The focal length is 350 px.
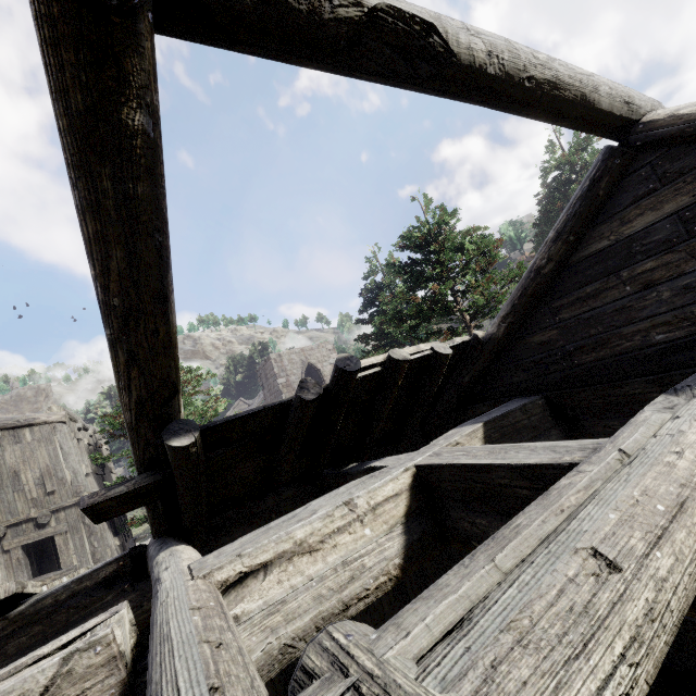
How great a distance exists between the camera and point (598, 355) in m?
4.20

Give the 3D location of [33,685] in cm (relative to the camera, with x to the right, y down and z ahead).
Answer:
(-163, 175, 181)

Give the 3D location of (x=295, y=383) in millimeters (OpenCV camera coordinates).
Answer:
(-4234, 2837, 27938)

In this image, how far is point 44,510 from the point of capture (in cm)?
989

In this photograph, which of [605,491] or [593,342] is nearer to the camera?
[605,491]

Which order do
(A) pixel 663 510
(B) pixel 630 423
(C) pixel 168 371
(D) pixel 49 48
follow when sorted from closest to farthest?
(A) pixel 663 510 < (D) pixel 49 48 < (B) pixel 630 423 < (C) pixel 168 371

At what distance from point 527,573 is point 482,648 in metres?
0.33

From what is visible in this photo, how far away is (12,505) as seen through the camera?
31.8 ft

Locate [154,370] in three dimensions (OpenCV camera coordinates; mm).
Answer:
(-1455, 168, 2623)

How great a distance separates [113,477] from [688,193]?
73.1 feet

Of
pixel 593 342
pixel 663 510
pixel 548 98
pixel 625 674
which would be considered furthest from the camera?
pixel 593 342

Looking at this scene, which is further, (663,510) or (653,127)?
(653,127)

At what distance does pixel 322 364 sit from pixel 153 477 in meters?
26.4

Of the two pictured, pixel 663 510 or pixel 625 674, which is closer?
pixel 625 674

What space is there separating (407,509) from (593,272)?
3.50 m

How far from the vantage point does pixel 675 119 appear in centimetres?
331

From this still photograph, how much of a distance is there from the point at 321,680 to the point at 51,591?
14.3 ft

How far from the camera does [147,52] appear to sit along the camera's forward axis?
5.43 feet

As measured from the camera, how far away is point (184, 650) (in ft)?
4.61

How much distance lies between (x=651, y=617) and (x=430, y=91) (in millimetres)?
3108

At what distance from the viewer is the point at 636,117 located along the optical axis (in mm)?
3518

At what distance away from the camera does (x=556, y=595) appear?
1048 mm

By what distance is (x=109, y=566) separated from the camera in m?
3.92
